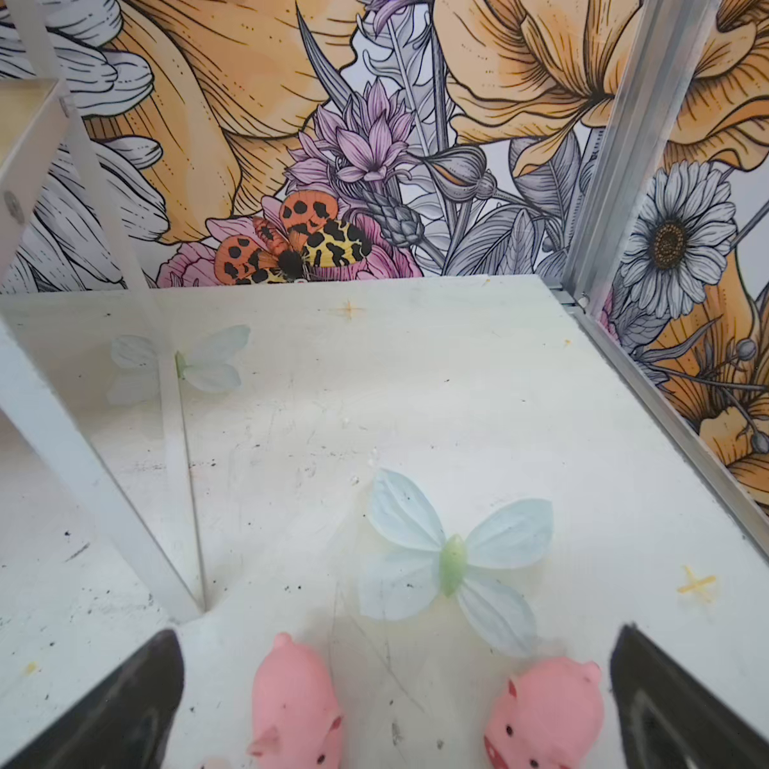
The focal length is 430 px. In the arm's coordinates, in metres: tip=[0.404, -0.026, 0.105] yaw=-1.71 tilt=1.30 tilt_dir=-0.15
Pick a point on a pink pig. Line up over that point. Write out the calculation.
Pink pig: pixel (299, 732)
Going straight down, the gripper lands at: (383, 763)
Gap right in the picture ~ -0.030 m
Gap up in the picture ~ 0.004 m
Picture right, in the arm's axes = (cos(yaw), sin(yaw)) = (cos(-1.71), sin(-1.71)) = (-0.139, -0.990)
Picture up, in the arm's axes = (-sin(yaw), cos(yaw)) = (0.990, -0.139)
Move = gap right * picture right + gap up * picture up = -0.030 * (-0.139, -0.990) + 0.004 * (0.990, -0.139) = (0.008, 0.029) m
New position = tip + move = (0.404, -0.026) + (0.008, 0.029) = (0.412, 0.003) m
Distance to move = sqrt(0.008**2 + 0.029**2) = 0.030 m
Lined up before moving (within 0.02 m)? 0.030 >= 0.02, so no
